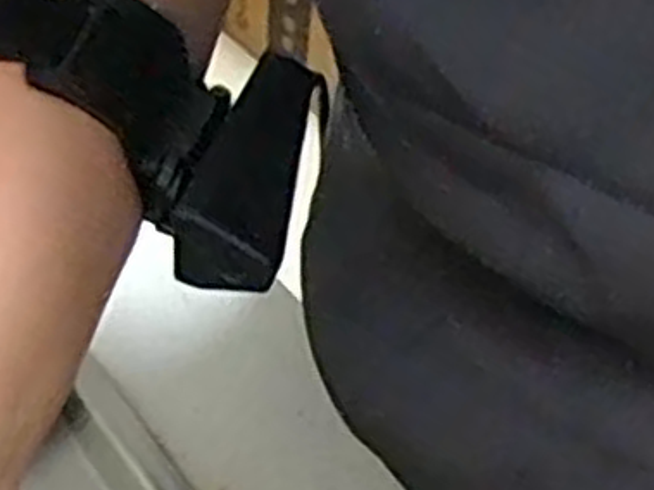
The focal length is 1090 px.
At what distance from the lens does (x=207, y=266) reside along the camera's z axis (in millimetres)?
302

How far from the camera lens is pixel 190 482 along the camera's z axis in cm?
44.6

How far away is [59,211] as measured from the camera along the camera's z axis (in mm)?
276

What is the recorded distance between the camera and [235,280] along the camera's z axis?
0.302m

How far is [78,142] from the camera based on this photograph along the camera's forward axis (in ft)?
0.920

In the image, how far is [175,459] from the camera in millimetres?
452

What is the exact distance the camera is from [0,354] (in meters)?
0.262

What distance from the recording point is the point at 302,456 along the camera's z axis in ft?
1.506

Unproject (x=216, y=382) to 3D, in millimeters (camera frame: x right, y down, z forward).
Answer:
(-50, 61, 479)

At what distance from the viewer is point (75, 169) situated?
0.917 feet

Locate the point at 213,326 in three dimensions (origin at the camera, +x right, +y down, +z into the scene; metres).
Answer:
(-0.053, 0.037, 0.492)

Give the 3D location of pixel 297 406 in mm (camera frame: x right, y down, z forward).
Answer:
(-14, 70, 474)
